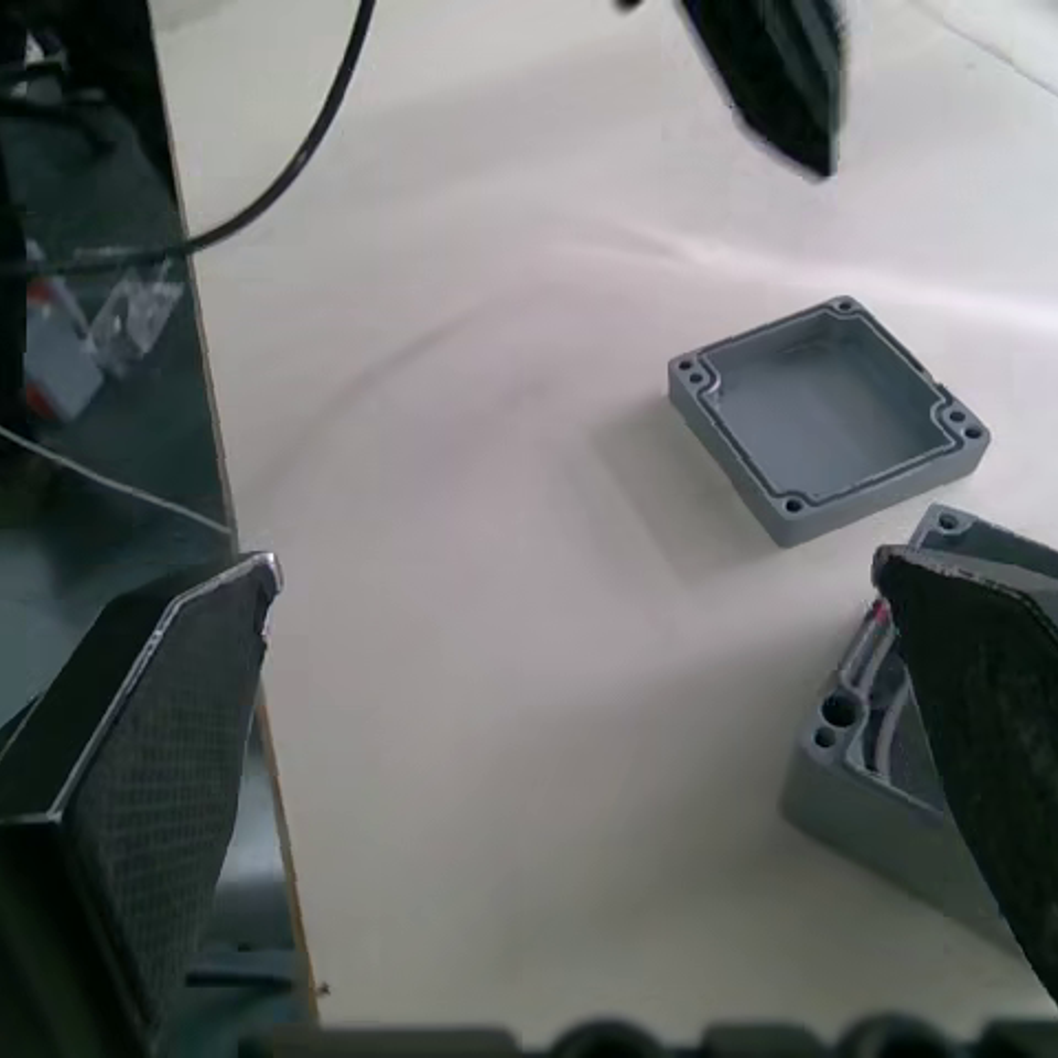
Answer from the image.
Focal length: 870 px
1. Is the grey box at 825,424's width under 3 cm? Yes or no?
No.
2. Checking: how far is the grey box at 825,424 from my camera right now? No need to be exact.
27 cm.
